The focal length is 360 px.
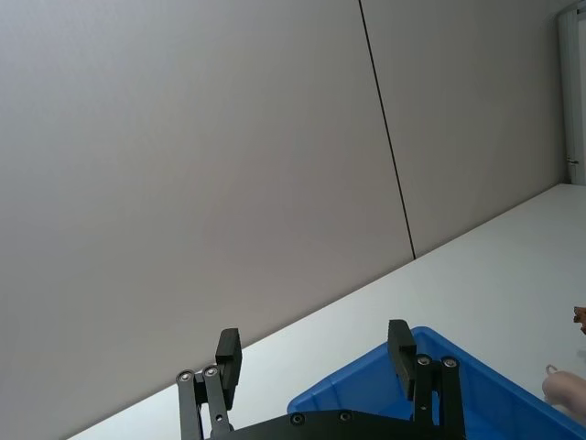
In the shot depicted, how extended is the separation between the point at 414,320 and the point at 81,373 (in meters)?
0.45

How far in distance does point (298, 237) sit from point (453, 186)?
1.055ft

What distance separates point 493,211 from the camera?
0.72 metres

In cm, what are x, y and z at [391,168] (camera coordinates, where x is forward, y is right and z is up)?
(61.5, 16.5, 7.8)

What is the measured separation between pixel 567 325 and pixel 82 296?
1.951 feet

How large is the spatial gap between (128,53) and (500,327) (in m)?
0.58

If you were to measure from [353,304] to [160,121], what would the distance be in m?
0.40

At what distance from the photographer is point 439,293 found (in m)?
0.55

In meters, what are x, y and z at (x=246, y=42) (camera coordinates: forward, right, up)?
(0.494, -0.066, 0.236)

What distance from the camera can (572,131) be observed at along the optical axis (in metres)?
0.73

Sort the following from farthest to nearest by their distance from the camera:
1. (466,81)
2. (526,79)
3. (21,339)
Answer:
(526,79)
(466,81)
(21,339)

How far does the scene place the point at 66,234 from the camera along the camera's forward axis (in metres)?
0.44

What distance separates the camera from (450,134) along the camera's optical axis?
0.65 meters

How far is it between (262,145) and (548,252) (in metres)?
0.49

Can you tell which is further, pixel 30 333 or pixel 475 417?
pixel 30 333

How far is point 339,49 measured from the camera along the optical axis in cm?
54.8

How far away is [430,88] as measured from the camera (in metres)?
0.62

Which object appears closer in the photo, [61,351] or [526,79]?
[61,351]

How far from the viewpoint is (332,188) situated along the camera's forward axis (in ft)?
1.89

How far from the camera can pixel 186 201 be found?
0.49m

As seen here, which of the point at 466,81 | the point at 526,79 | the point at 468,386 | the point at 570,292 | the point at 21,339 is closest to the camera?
the point at 468,386

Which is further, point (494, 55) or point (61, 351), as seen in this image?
point (494, 55)

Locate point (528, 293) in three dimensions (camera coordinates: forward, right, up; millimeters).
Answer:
(500, 327, -111)
